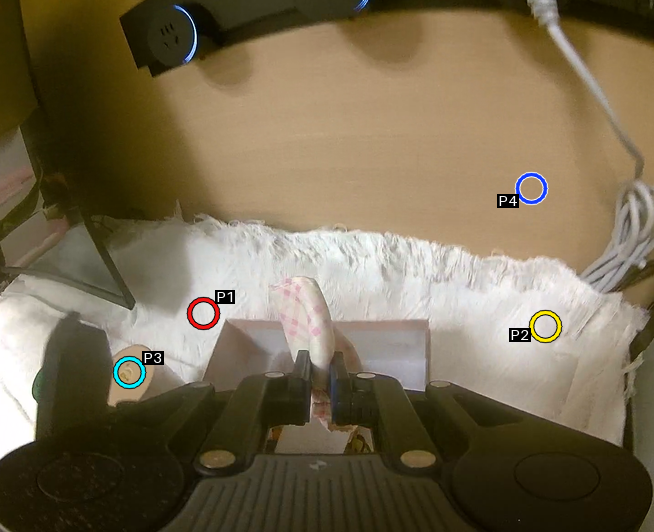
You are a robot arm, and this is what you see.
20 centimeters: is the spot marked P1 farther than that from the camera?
Yes.
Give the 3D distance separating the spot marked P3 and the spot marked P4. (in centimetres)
Approximately 37.9 centimeters.
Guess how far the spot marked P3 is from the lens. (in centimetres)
24.6 centimeters from the camera.
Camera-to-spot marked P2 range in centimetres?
It's 27.1 centimeters away.
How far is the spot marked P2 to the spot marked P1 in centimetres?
The distance is about 37.5 centimeters.
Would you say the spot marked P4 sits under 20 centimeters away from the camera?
No.
